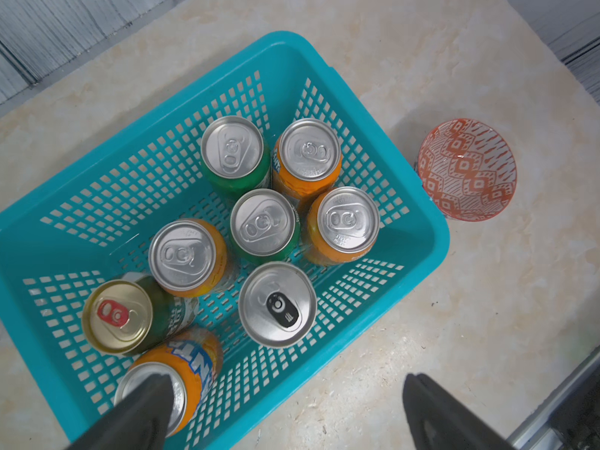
From the camera's view, which of the two is not the rightmost: the orange can at 308,152 or the slim can at 188,358?
(A) the orange can (B) the slim can

(B) the slim can

Of the orange can at 308,152 or the slim can at 188,358, which would a right-moving sweep hit last?
(A) the orange can (B) the slim can

(A) the orange can

